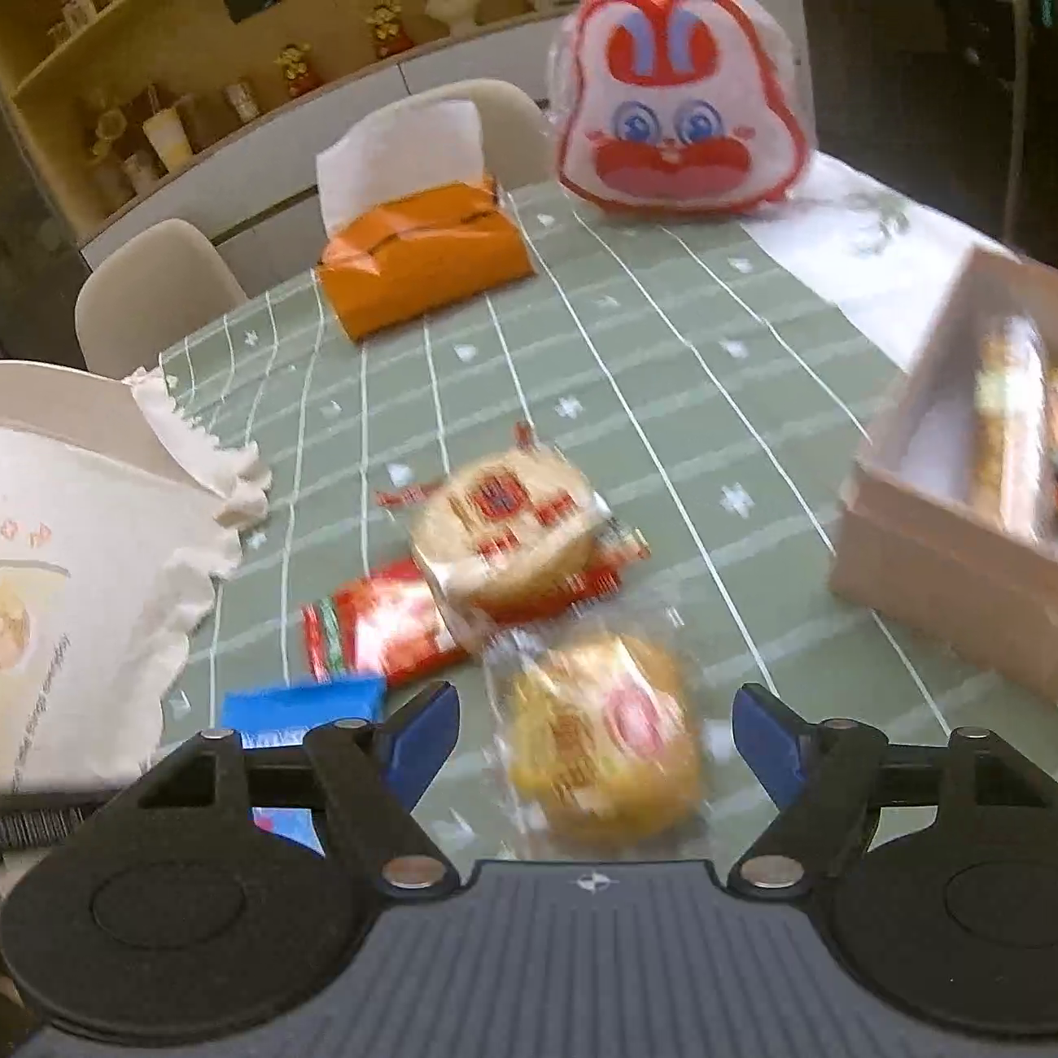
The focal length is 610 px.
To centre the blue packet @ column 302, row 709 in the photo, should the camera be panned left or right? left
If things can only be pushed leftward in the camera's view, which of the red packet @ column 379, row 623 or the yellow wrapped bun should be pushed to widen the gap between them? the red packet
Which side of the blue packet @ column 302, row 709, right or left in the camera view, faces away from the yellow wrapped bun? left
